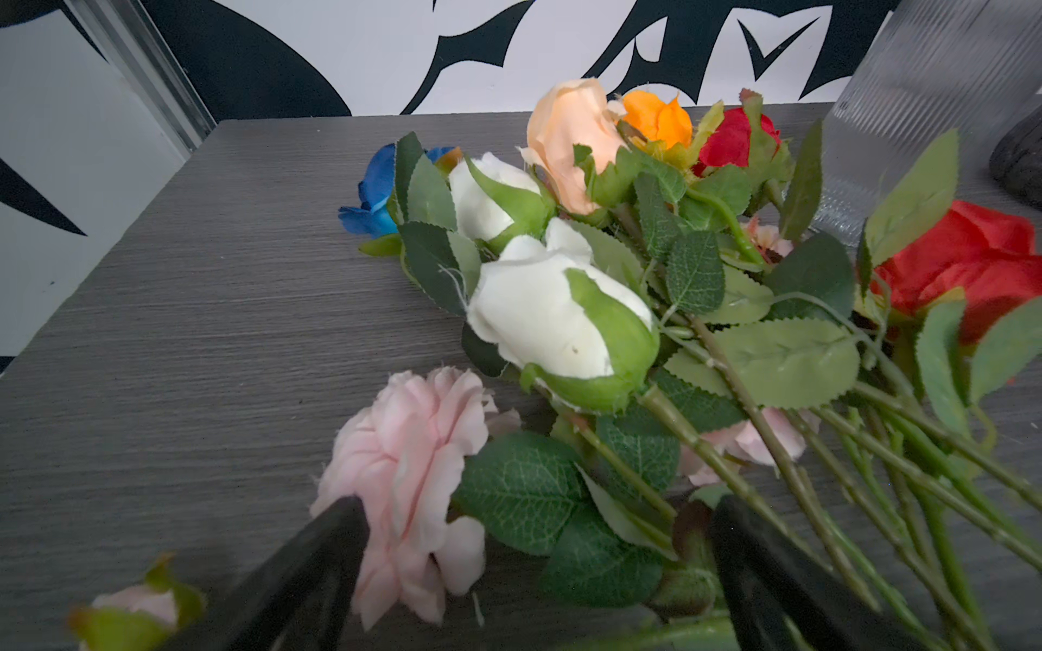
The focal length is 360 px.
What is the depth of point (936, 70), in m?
0.194
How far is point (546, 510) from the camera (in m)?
0.115
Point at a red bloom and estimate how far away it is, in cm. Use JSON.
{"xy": [942, 259], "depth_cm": 16.5}
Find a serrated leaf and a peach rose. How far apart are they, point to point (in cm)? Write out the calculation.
Serrated leaf: at (917, 202), depth: about 16.1 cm
Peach rose: at (577, 116), depth: about 15.7 cm
Gap across the image: about 15.5 cm
Depth gap = 16.1 - 15.7 = 0.4 cm
Straight-line distance = sqrt(gap across the image^2 + depth gap^2) = sqrt(15.5^2 + 0.4^2) = 15.5 cm
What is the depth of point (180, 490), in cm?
15.7
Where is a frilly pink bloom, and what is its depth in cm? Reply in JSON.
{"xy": [403, 444], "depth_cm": 11.2}
